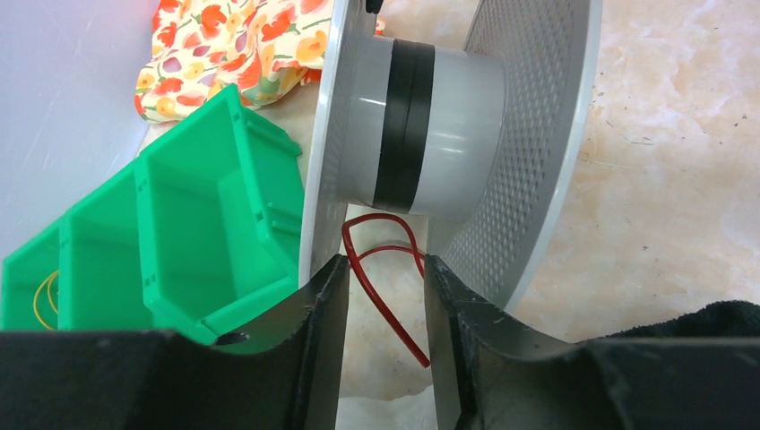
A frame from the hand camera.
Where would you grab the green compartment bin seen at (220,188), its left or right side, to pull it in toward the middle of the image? Right
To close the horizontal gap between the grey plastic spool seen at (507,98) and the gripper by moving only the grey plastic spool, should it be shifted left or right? Left
